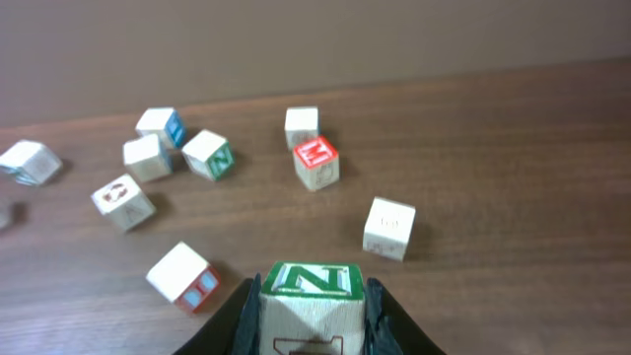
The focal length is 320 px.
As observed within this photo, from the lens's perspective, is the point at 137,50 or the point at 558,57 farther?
the point at 558,57

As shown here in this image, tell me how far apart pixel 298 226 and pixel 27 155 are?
0.274 m

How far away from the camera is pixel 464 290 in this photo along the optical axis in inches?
8.68

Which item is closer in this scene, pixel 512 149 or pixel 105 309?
pixel 105 309

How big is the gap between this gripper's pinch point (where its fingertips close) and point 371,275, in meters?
0.148

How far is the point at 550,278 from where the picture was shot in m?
0.221

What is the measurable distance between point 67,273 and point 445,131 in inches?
14.17

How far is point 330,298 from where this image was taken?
0.081m

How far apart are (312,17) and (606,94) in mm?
331

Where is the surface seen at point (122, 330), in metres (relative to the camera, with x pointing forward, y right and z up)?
(0.219, -0.131, -0.106)

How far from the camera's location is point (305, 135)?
12.08 inches

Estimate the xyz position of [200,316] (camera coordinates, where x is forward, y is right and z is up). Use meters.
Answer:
(0.222, -0.078, -0.097)

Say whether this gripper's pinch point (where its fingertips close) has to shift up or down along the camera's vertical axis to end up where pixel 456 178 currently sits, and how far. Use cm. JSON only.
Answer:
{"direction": "up", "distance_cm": 3.3}

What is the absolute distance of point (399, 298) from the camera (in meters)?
0.220

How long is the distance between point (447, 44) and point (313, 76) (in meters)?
0.156

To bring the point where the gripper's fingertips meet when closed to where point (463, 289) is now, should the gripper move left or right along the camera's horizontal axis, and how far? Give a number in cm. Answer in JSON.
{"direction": "right", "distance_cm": 10.5}

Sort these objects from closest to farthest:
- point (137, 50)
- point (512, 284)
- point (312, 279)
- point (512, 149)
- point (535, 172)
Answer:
point (312, 279) → point (512, 284) → point (535, 172) → point (512, 149) → point (137, 50)

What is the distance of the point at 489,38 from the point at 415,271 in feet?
0.939

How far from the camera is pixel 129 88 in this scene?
1.209ft

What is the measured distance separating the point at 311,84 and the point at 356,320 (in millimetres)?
342

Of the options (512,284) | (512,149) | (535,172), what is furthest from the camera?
(512,149)

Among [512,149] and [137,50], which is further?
[137,50]

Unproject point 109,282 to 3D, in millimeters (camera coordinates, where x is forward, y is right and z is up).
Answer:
(243, -156, -81)

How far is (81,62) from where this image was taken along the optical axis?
34.2 centimetres

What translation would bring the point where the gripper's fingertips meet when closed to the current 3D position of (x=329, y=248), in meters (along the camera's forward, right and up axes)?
(0.154, 0.014, -0.021)

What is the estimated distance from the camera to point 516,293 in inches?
8.52

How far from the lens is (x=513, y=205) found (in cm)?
26.2
